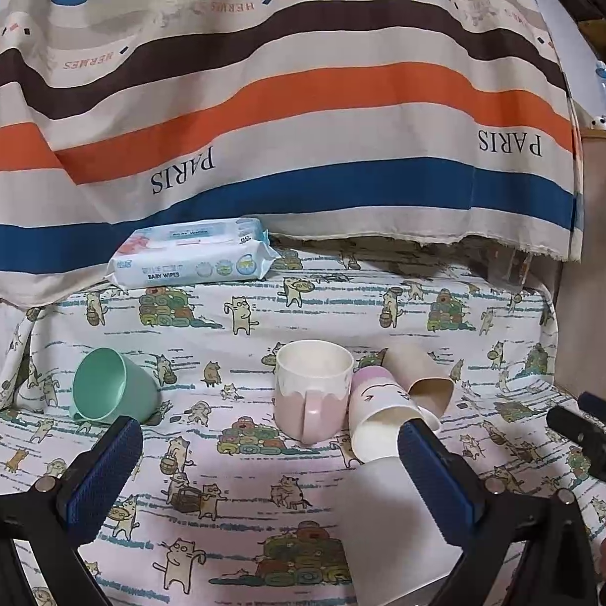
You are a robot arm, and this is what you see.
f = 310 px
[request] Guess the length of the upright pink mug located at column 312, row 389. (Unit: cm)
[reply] approximately 11.7 centimetres
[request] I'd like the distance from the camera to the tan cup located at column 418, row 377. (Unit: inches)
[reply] approximately 12.7 inches
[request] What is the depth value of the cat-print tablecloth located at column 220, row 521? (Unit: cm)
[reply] approximately 22.6 centimetres
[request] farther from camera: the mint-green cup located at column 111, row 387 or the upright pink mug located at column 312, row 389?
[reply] the mint-green cup
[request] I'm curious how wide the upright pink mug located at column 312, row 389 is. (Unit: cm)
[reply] approximately 7.7 centimetres
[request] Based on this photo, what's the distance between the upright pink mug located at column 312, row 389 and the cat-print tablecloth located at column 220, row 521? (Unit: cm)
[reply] approximately 15.0 centimetres
